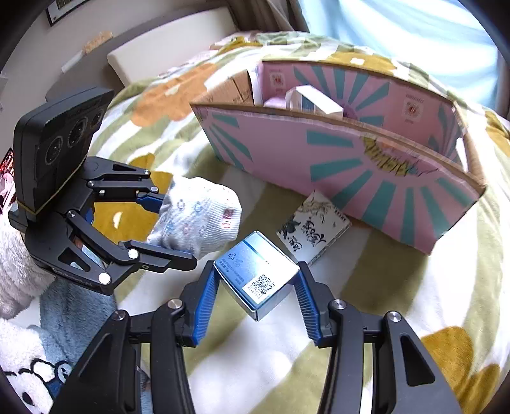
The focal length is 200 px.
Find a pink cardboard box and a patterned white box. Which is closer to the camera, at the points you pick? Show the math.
Pink cardboard box: pixel (351, 166), depth ≈ 14.4 cm
Patterned white box: pixel (314, 224), depth ≈ 17.9 cm
Depths: 14.4 < 17.9
Closer: pink cardboard box
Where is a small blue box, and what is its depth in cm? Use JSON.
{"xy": [258, 275], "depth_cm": 10.3}
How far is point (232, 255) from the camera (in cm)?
11.2
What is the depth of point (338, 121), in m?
0.120
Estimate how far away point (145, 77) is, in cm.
57.3
